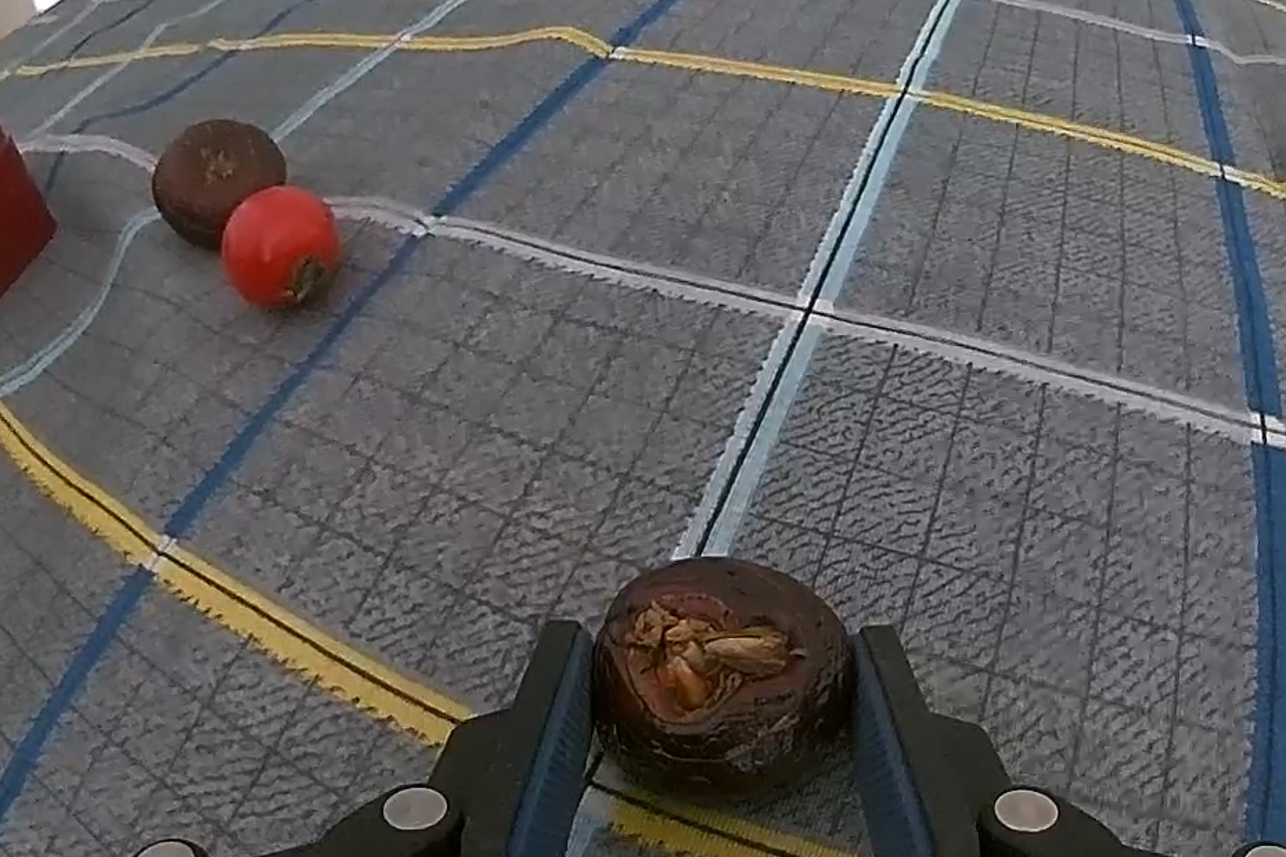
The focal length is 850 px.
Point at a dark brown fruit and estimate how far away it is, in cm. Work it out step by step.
Pixel: (723, 666)
Opposite edges: (721, 558), (721, 794)
Size in the image = 794 - 558 = 236 px
Physical size ~ 3.4 cm
Distance = focal length * physical size / size in the image = 850 * 3.4 / 236 = 12.2 cm
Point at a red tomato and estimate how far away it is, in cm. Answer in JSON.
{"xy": [277, 248], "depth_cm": 18.2}
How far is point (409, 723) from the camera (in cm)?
12.6
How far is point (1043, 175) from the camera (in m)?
0.219
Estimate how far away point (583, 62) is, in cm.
27.6
